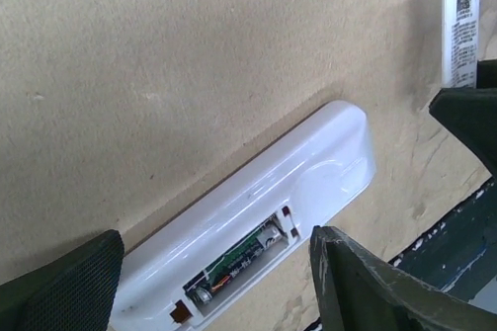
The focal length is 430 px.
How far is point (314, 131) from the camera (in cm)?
17.4
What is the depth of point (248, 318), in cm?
21.7
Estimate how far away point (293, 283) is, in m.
0.228
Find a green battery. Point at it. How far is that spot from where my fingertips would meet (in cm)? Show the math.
Where the fingertips would meet: at (221, 233), depth: about 14.8 cm
Green battery: at (218, 274), depth: about 16.6 cm
Forward = object depth - fingertip depth = 16.6 - 14.8 = 1.8 cm
Right of the fingertips: about -0.2 cm
Down from the fingertips: about 1.9 cm
Straight-line distance = sqrt(forward^2 + right^2 + down^2) = sqrt(1.8^2 + (-0.2)^2 + 1.9^2) = 2.6 cm
